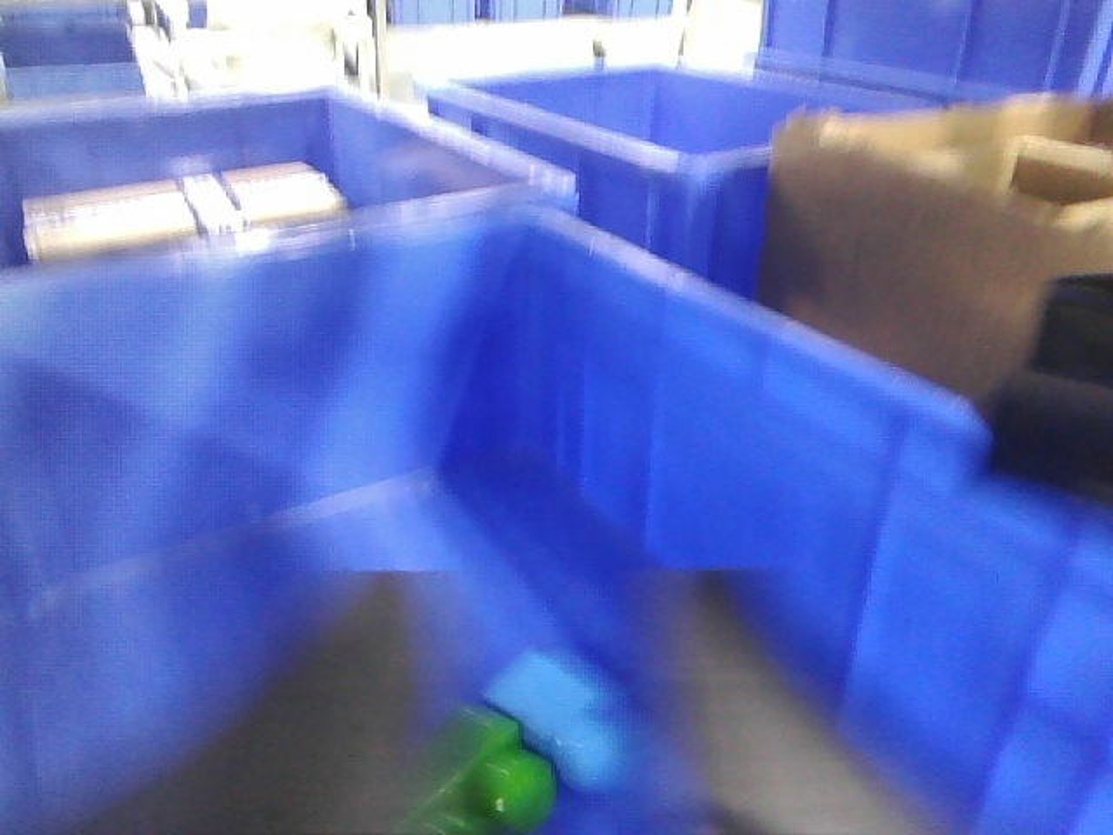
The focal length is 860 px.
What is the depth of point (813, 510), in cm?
35.9
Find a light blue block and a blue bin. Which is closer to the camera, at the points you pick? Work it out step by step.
Light blue block: at (566, 721), depth ≈ 34.6 cm
Blue bin: at (731, 453), depth ≈ 39.3 cm
Compare the depths: 34.6 < 39.3
Closer to the camera: light blue block
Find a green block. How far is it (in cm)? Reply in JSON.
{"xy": [496, 785], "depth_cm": 32.5}
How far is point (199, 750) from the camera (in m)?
0.080
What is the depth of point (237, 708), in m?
0.088
